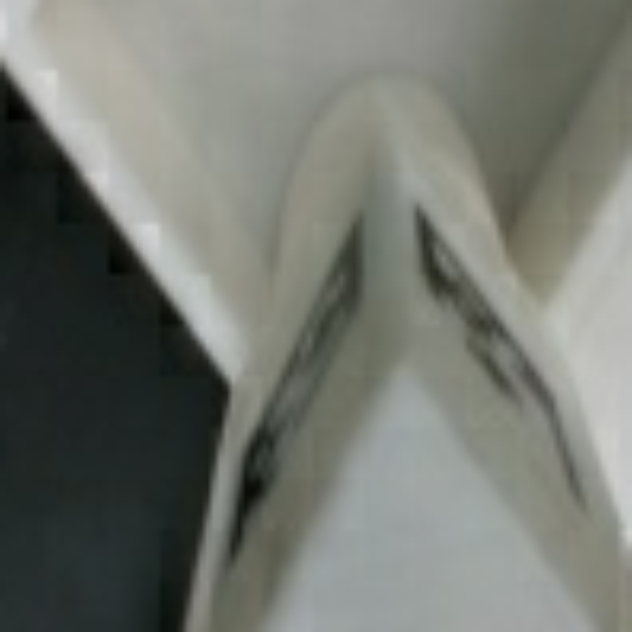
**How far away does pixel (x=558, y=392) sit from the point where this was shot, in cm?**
11 cm.

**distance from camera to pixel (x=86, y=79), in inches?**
5 in.

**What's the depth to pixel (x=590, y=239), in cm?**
13 cm.

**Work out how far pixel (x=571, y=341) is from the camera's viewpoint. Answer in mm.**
131 mm.

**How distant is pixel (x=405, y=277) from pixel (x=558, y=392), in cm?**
3 cm.

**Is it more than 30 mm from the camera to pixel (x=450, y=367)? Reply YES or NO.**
YES.

